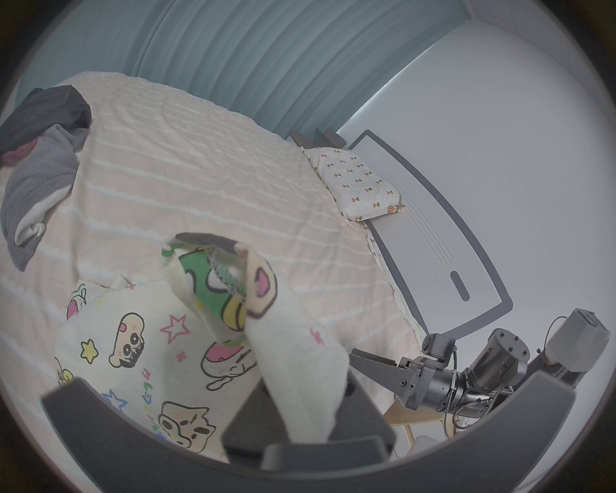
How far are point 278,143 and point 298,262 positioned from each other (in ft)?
2.68

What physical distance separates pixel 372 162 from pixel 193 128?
1.08 m

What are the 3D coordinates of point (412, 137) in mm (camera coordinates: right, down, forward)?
(703, -731, 870)

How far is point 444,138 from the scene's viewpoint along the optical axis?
70.5 centimetres

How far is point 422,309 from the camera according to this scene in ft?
2.32

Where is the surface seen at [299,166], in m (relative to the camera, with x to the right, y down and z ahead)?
(-0.037, -0.431, 0.842)

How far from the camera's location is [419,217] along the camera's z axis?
79.4 cm

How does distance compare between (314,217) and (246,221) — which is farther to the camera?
(314,217)

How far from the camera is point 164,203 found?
250 mm

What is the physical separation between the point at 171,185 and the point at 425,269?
1031 millimetres

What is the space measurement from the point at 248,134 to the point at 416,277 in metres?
1.11

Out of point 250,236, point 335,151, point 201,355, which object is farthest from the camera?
point 335,151

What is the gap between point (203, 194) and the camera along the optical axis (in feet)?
1.07

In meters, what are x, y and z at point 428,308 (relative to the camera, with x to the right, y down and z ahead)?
(0.606, 0.311, 0.689)

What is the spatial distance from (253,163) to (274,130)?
3.366 ft

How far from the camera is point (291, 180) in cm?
66.8

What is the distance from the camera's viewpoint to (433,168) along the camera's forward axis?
0.76 meters

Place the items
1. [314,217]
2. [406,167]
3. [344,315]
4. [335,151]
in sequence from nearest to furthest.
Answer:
[344,315], [314,217], [406,167], [335,151]

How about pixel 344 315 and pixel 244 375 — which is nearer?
pixel 244 375

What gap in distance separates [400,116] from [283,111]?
3.029ft

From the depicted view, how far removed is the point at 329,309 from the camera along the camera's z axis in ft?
1.25

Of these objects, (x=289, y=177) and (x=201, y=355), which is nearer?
(x=201, y=355)

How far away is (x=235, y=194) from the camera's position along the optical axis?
15.54 inches
